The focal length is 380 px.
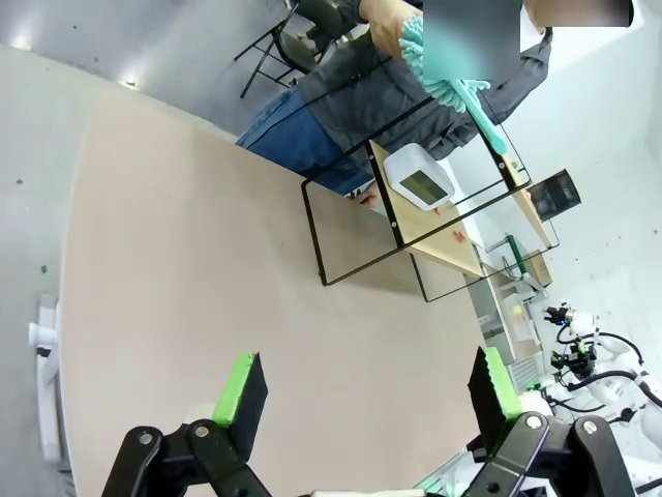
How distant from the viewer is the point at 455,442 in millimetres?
745

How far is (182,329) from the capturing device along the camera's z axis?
0.377 metres

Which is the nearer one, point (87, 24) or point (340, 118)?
point (340, 118)

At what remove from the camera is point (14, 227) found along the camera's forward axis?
93.3 cm

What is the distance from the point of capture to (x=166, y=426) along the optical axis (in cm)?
31.2

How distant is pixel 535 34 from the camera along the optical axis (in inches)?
27.28

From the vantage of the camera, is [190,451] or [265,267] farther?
[265,267]

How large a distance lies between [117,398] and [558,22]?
106.4 cm

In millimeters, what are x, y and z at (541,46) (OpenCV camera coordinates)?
(502, -501, 705)

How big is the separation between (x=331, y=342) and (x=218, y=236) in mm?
235

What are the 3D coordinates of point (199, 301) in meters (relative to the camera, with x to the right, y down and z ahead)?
(-0.153, 0.054, 0.411)

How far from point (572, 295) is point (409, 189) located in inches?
130.71

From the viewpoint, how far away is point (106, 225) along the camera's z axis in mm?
348

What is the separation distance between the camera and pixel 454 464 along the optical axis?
95.0 centimetres

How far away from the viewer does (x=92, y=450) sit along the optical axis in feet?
0.801

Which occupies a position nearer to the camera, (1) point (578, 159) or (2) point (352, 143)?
(2) point (352, 143)

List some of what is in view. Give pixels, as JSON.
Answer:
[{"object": "shelf", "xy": [450, 239]}]

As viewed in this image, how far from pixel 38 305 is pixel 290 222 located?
0.945 metres
